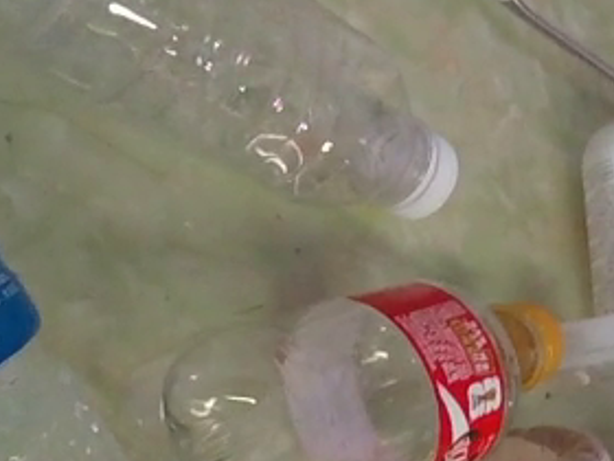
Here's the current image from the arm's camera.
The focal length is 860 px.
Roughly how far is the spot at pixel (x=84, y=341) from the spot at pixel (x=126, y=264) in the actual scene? Looks like 2.6cm.
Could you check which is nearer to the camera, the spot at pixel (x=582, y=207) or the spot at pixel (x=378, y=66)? The spot at pixel (x=378, y=66) sits closer.
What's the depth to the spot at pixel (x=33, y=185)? I'd estimate 23.3cm.
